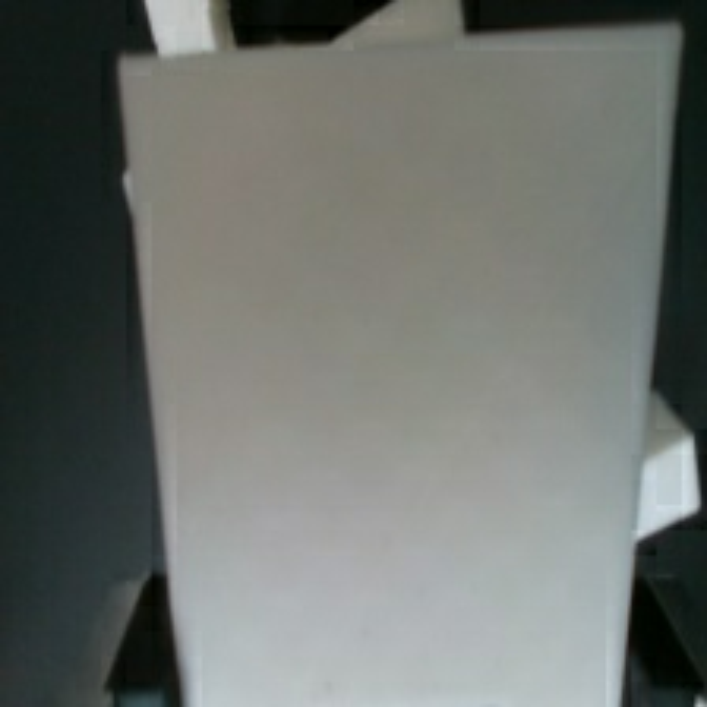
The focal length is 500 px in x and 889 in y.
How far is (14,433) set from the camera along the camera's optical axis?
0.244 metres

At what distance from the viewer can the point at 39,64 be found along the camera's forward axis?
211mm

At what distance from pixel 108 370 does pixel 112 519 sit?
45 millimetres

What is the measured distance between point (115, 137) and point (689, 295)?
0.842 feet

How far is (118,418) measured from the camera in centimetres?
24.1

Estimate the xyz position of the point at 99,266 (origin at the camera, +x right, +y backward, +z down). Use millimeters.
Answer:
(-118, -227, -21)

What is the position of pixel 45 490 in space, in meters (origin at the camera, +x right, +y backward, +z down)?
(-0.156, -0.249, 0.040)

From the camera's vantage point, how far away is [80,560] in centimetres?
25.7

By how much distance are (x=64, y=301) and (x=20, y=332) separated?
0.024 m

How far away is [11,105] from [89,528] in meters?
0.118

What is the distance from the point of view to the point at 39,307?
0.759 feet

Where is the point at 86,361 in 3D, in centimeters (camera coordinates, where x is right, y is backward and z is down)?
(-12.8, -23.6, 0.4)

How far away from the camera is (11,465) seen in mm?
247

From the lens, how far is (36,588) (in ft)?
0.855

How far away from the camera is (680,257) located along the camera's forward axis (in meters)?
0.221

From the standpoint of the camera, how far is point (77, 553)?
0.840 feet

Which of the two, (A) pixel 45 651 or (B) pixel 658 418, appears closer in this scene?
(B) pixel 658 418

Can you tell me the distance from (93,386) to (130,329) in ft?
0.086
